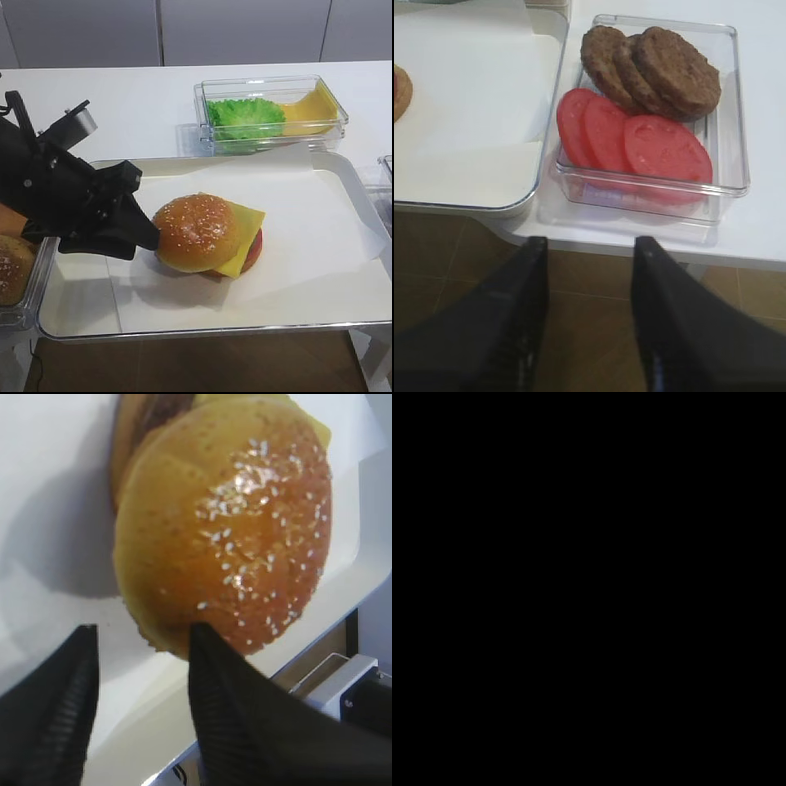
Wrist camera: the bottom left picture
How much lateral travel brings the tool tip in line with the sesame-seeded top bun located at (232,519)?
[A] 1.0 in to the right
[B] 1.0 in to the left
[A]
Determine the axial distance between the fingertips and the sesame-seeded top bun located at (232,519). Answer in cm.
0.7 cm
